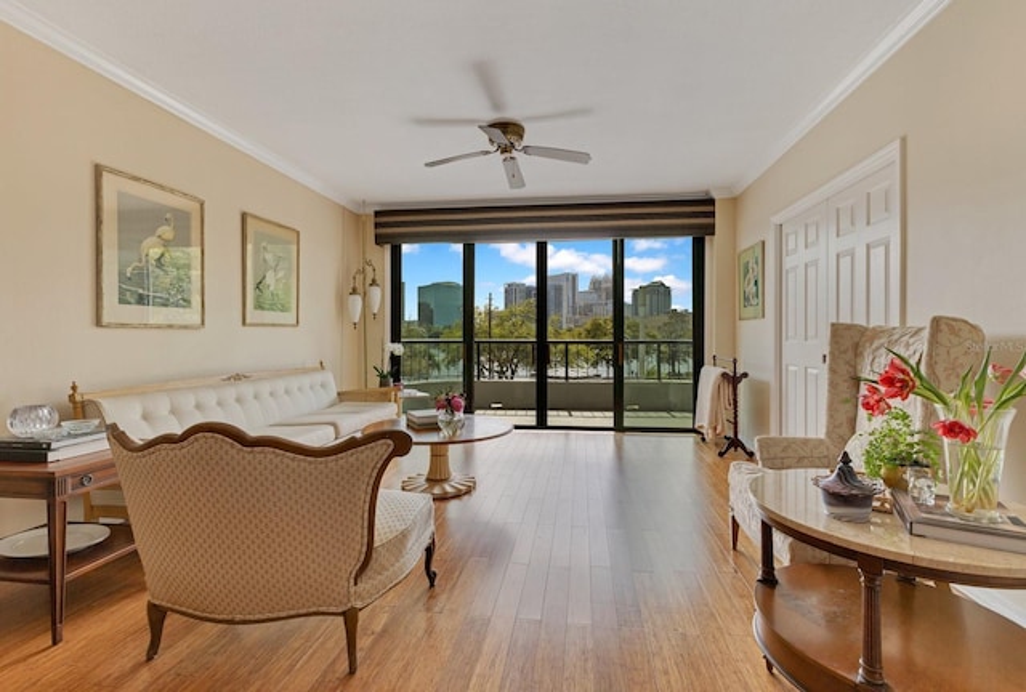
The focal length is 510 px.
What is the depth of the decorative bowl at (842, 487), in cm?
144.0
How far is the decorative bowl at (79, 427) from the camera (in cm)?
227.9
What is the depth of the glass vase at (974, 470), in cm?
133.3
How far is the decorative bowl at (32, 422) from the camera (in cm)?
214.2
